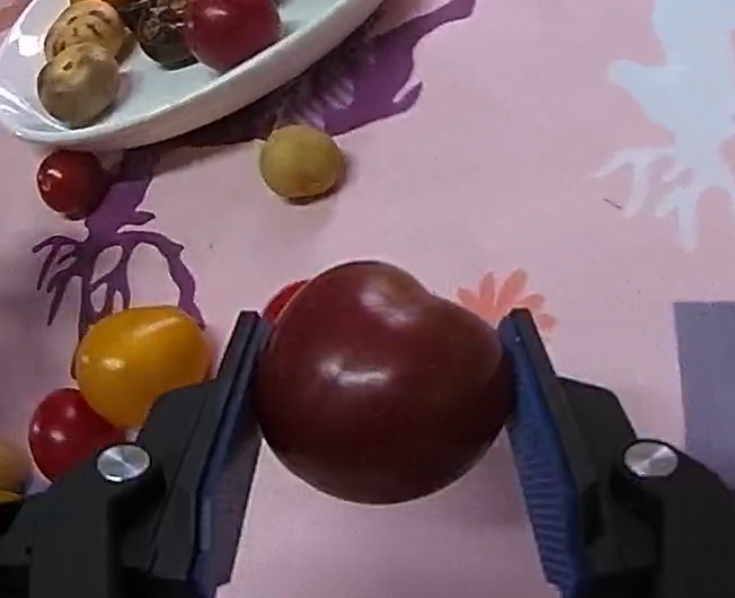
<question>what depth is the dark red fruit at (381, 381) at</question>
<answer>I'd estimate 0.101 m.</answer>
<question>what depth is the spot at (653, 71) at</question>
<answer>I'd estimate 0.217 m.</answer>
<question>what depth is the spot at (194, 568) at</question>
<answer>I'd estimate 0.073 m.</answer>
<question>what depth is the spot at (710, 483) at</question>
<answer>I'd estimate 0.076 m.</answer>
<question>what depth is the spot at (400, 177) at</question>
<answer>I'd estimate 0.236 m.</answer>
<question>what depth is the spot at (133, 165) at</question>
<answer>I'd estimate 0.292 m.</answer>
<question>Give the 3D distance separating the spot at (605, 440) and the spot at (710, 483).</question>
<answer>Around 0.017 m.</answer>
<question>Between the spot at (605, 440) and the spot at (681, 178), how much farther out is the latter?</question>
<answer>Around 0.105 m, I think.</answer>
